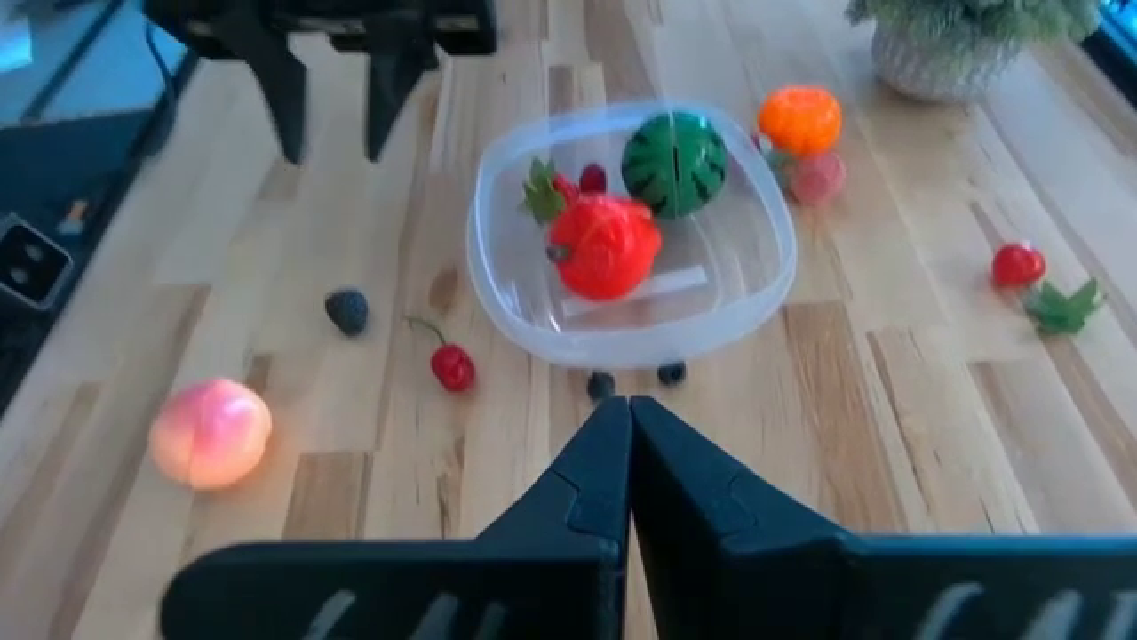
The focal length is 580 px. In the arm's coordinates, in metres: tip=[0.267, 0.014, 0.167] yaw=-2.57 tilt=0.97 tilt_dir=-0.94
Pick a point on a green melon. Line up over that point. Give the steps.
Green melon: pixel (672, 168)
Going straight down, the gripper lands at: (637, 595)
Offset right in the image ≈ 0.031 m
Offset up in the image ≈ 0.217 m
Image right, in the arm's axes = (cos(yaw), sin(yaw)) = (cos(-2.57), sin(-2.57)) = (-0.841, -0.541)
Image up, in the arm's axes = (-sin(yaw), cos(yaw)) = (0.541, -0.841)
Move = offset right × image right + offset up × image up = 0.031 × (-0.841, -0.541) + 0.217 × (0.541, -0.841) = (0.091, -0.199) m
Target = tip + move = (0.267, 0.014) + (0.091, -0.199) = (0.358, -0.185) m
Distance to move = √(0.091² + (-0.199)²) = 0.219 m
Already lined up (within 0.02 m)? 0.219 ≥ 0.02, so no
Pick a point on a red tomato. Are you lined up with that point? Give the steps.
Red tomato: pixel (1020, 264)
Going straight down, the gripper lands at: (637, 595)
Offset right in the image ≈ 0.223 m
Offset up in the image ≈ 0.164 m
Image right, in the arm's axes = (cos(yaw), sin(yaw)) = (cos(-2.57), sin(-2.57)) = (-0.841, -0.541)
Image up, in the arm's axes = (-sin(yaw), cos(yaw)) = (0.541, -0.841)
Move = offset right × image right + offset up × image up = 0.223 × (-0.841, -0.541) + 0.164 × (0.541, -0.841) = (-0.099, -0.259) m
Target = tip + move = (0.267, 0.014) + (-0.099, -0.259) = (0.168, -0.245) m
Distance to move = √((-0.099)² + (-0.259)²) = 0.277 m
Lined up (within 0.02 m)? 0.277 ≥ 0.02, so no
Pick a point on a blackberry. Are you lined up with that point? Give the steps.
Blackberry: pixel (345, 303)
Going straight down, the gripper lands at: (637, 595)
Offset right in the image ≈ -0.161 m
Offset up in the image ≈ 0.154 m
Image right, in the arm's axes = (cos(yaw), sin(yaw)) = (cos(-2.57), sin(-2.57)) = (-0.841, -0.541)
Image up, in the arm's axes = (-sin(yaw), cos(yaw)) = (0.541, -0.841)
Move = offset right × image right + offset up × image up = -0.161 × (-0.841, -0.541) + 0.154 × (0.541, -0.841) = (0.219, -0.042) m
Target = tip + move = (0.267, 0.014) + (0.219, -0.042) = (0.486, -0.028) m
Distance to move = √(0.219² + (-0.042)²) = 0.223 m
Lined up (within 0.02 m)? 0.223 ≥ 0.02, so no
